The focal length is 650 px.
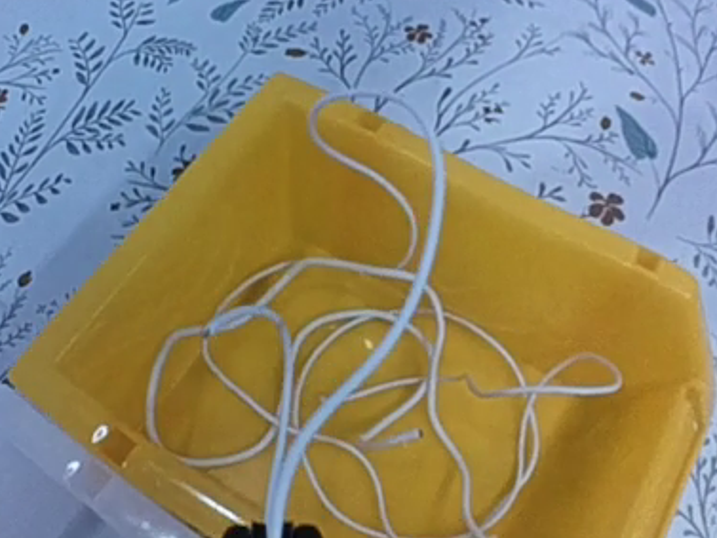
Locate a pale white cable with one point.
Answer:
[428,211]

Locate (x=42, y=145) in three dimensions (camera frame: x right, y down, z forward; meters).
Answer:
(-0.141, -0.055, 0.263)

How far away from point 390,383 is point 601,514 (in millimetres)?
84

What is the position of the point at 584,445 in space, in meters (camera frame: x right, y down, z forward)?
(0.079, 0.062, 0.212)

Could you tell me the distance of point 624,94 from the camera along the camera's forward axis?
0.30 m

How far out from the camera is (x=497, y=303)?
0.21 metres

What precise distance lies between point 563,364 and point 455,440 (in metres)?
0.04

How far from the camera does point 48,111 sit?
10.74 inches

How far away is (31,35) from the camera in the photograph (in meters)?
0.29

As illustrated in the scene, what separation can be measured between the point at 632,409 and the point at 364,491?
0.09 metres

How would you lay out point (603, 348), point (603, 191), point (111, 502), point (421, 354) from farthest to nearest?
point (603, 191), point (421, 354), point (603, 348), point (111, 502)

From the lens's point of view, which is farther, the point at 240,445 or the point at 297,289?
the point at 297,289

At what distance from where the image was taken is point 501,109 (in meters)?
0.29

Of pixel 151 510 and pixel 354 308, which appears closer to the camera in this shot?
pixel 151 510

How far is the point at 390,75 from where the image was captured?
29.5 centimetres

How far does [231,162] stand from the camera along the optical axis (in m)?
0.17

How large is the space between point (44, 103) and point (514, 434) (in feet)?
0.82

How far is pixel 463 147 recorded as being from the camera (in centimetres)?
27.9
